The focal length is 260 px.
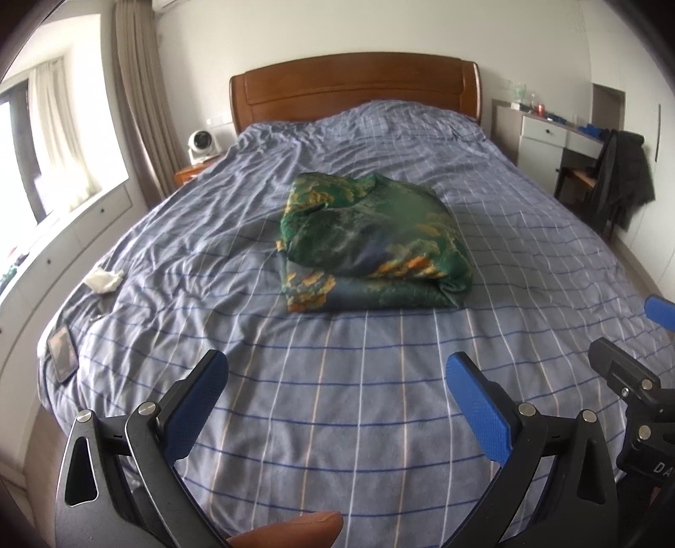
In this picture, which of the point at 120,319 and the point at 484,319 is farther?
the point at 120,319

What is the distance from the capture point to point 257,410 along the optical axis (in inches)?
8.86

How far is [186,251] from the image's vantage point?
0.467 m

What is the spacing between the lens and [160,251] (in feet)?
1.621

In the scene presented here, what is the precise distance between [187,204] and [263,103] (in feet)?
4.286

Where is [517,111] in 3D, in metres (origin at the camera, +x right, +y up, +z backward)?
(1.221, 1.125, -1.157)

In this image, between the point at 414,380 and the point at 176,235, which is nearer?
the point at 414,380

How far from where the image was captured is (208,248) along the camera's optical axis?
1.453 ft

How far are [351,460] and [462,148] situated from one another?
4.269ft

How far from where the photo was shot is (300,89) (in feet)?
4.732

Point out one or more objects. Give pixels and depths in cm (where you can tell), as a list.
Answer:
- bed (337, 400): 23.0 cm
- fan (201, 145): 176.0 cm
- wooden headboard (354, 84): 139.7 cm
- desk (548, 135)
- phone (62, 347)
- dark jacket (620, 177)

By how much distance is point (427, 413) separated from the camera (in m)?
0.206

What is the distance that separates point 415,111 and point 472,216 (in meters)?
1.154

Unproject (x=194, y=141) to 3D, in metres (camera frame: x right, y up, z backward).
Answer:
(-1.150, 1.120, -1.671)

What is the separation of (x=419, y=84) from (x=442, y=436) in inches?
75.73

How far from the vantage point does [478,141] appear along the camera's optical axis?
1075 millimetres

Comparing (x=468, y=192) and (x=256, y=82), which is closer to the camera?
(x=468, y=192)

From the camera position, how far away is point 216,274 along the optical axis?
40.3 centimetres
